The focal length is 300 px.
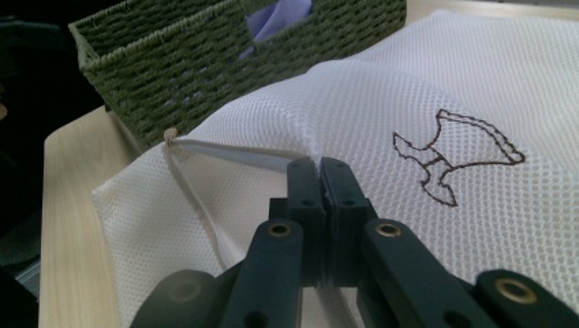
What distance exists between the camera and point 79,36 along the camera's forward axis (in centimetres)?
38.3

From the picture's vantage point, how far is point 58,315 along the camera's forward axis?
0.740 ft

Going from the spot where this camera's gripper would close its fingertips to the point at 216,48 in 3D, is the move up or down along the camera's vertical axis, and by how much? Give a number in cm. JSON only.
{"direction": "up", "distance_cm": 11.8}

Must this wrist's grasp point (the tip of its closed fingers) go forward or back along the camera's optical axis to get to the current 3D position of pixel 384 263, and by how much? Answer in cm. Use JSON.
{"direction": "back", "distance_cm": 5.3}

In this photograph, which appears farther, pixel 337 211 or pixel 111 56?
pixel 111 56

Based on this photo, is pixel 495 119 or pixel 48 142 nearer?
pixel 495 119

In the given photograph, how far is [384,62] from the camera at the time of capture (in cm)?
34.1

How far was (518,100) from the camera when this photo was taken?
9.53 inches

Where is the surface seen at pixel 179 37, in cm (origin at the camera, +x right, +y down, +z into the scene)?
(-9.8, -11.3, 26.5)

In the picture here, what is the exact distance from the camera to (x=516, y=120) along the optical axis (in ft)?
0.748

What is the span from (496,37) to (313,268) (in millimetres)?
350

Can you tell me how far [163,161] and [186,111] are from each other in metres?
0.127

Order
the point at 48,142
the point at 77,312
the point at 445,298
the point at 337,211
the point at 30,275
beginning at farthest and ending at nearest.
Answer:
the point at 30,275, the point at 48,142, the point at 77,312, the point at 337,211, the point at 445,298

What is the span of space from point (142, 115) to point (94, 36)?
0.821ft

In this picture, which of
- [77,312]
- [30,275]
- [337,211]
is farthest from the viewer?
[30,275]

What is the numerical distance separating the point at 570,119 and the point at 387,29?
0.789 ft

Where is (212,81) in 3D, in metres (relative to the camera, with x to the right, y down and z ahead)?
(-0.077, -0.083, 0.300)

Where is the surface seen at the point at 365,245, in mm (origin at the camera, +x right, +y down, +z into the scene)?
(18, 19, 70)

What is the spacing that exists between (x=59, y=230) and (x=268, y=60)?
276 millimetres

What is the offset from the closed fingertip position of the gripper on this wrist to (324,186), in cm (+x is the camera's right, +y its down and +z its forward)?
(0.2, 0.1, -2.0)

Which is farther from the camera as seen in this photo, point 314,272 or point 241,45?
point 241,45

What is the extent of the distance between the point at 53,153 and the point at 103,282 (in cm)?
28.3

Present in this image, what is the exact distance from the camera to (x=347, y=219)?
7.8 cm

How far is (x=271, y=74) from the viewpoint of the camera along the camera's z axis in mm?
331

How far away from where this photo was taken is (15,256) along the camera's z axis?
1.180m

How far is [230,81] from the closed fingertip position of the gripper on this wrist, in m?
0.228

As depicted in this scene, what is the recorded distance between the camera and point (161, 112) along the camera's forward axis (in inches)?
11.31
